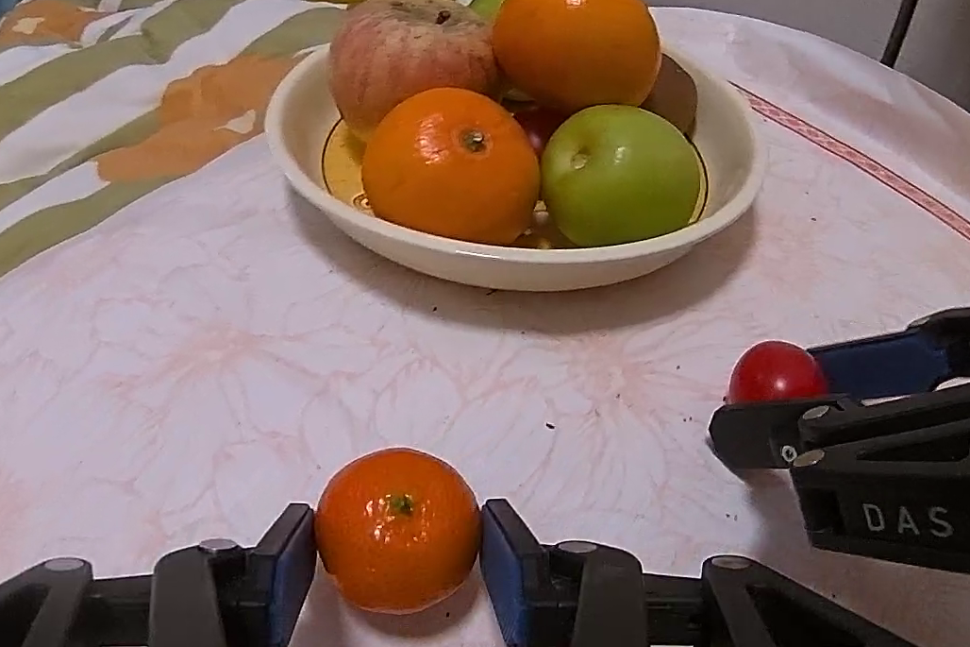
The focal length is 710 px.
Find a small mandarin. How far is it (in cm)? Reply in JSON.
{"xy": [399, 529], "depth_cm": 13.4}
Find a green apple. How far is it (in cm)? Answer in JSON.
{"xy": [619, 173], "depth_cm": 20.8}
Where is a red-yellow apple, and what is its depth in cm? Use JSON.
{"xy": [402, 59], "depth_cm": 23.3}
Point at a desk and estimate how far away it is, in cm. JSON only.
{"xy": [187, 385], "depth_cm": 21.9}
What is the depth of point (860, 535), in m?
0.110
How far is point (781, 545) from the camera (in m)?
0.172
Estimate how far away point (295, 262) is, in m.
0.253
